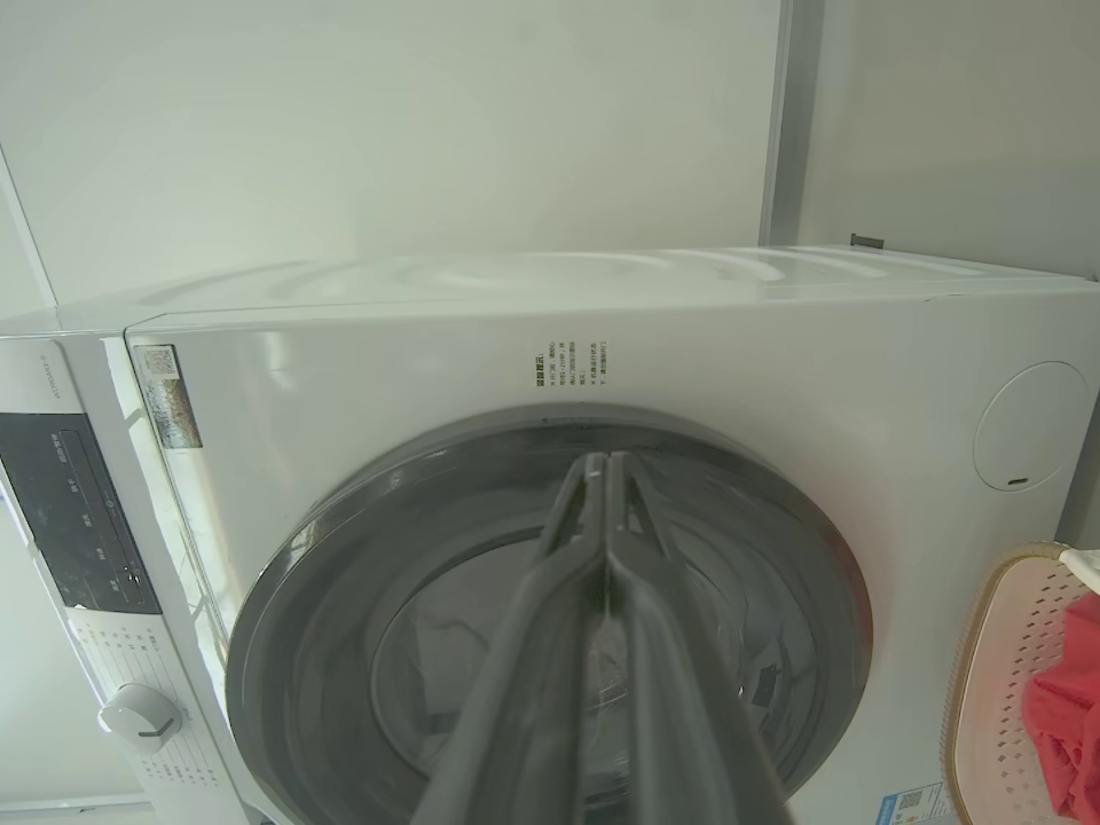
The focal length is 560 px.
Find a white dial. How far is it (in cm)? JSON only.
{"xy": [139, 717], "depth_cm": 43.5}
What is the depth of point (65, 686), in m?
0.947
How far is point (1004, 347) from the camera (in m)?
0.423
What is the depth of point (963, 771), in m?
0.487
